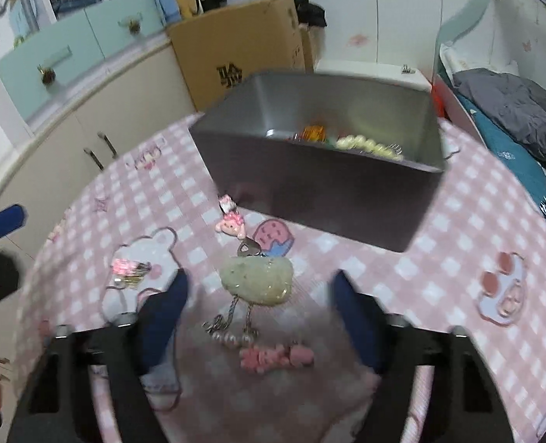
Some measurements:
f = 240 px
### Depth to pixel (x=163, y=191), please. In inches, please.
8.0 in.

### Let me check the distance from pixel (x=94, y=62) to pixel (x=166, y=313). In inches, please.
35.4 in.

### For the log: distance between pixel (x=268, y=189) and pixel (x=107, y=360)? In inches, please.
4.8 in.

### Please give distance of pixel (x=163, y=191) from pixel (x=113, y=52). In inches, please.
32.5 in.

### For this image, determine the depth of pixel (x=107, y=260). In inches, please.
6.6 in.

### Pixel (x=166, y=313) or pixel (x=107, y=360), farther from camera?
Pixel (x=166, y=313).

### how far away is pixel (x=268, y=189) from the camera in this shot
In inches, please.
5.6 in.

